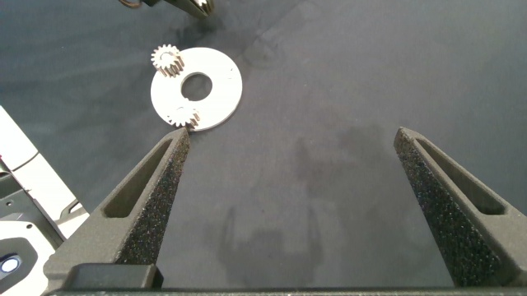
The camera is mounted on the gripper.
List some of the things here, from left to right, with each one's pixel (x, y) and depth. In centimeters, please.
small beige gear: [167, 60]; 39.0 cm
small beige gear: [184, 115]; 38.1 cm
white round disc: [225, 95]; 39.9 cm

